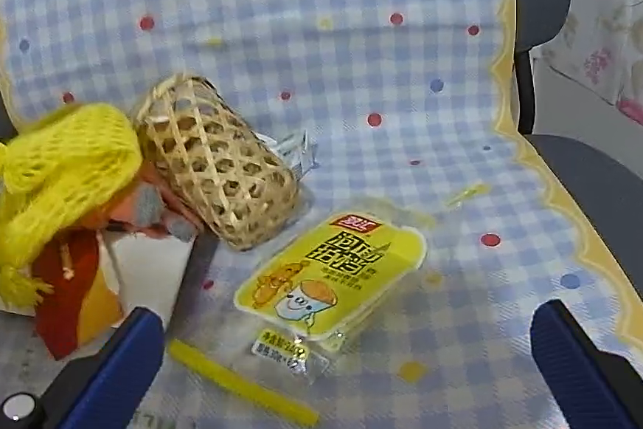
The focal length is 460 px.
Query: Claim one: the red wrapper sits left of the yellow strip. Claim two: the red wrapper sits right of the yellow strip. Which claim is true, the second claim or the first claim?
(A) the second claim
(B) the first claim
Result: B
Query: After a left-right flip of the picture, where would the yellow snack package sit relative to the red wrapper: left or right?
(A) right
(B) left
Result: B
